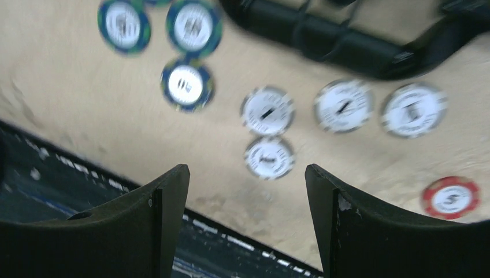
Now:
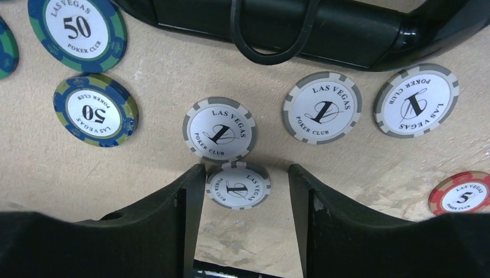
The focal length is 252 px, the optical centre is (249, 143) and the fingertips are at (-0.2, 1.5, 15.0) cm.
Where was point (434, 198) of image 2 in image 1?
[426, 196]
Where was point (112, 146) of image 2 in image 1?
[189, 111]
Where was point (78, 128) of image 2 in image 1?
[170, 94]
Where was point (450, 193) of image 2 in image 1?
[439, 194]
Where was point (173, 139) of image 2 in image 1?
[233, 112]
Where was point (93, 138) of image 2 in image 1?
[177, 103]
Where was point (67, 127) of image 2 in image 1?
[164, 92]
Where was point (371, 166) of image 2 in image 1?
[376, 159]
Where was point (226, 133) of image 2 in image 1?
[271, 114]
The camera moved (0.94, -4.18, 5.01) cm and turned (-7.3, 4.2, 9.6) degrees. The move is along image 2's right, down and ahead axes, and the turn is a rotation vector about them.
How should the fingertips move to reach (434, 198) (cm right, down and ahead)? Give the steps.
Same point in image 1: (426, 196)
Lens distortion: small
Without the rotation = (426, 196) rotated by (7.3, -4.2, -9.6) degrees = (401, 135)
Disparity in y = 135 - 198 = -63 px
Pixels from centre = 135 - 143 = -8 px
Depth = (focal length * move down - pixels from centre * move ahead) / disparity = (252 * (-4.18) - (-8) * 5.01) / (-63) = (-1053.36 - (-40.08)) / (-63) = -1013.28 / (-63) = 16.1 cm
Right of the camera ≈ 12.0 cm
Down from the camera ≈ 3.5 cm
Offset = (right, down, depth) - fingertips = (12.0, 3.5, 16.1) - (-0.2, 1.5, 15.0) = (12.2, 2.0, 1.1) cm
Would the fingertips close on that exact spot? no
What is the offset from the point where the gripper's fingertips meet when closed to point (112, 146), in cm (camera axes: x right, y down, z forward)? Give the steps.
Same point in image 1: (189, 111)
Lens distortion: small
Without the rotation = (189, 111) rotated by (7.3, -4.2, -9.6) degrees = (160, 89)
Disparity in y = 89 - 146 = -57 px
Pixels from centre = 89 - 143 = -54 px
Depth = (focal length * move down - pixels from centre * move ahead) / disparity = (252 * (-4.18) - (-54) * 5.01) / (-57) = (-1053.36 - (-270.54)) / (-57) = -782.82 / (-57) = 13.7 cm
Right of the camera = (x - centre x) * depth / focal length = (112 - 249) * 13.7 / 252 = -7.4 cm
Down from the camera = (y - centre y) * depth / focal length = (146 - 143) * 13.7 / 252 = 0.2 cm
Offset = (right, down, depth) - fingertips = (-7.4, 0.2, 13.7) - (-0.2, 1.5, 15.0) = (-7.2, -1.3, -1.3) cm
Would the fingertips close on that exact spot? no
